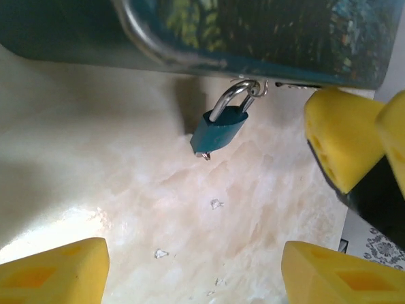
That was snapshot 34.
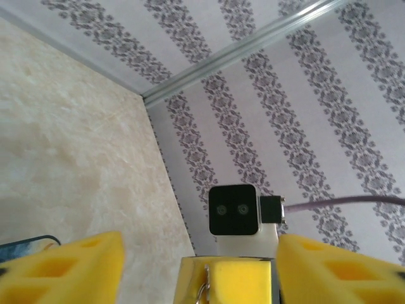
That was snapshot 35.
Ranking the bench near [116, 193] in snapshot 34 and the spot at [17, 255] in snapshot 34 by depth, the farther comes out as the bench near [116, 193] in snapshot 34.
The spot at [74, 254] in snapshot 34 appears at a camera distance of 77 millimetres.
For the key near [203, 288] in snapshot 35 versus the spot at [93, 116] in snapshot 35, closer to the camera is the key near [203, 288] in snapshot 35.
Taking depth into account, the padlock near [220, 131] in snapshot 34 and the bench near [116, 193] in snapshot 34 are 58 millimetres apart.
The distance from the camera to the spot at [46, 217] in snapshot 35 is 305 millimetres.
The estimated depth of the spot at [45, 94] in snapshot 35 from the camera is 386 millimetres.
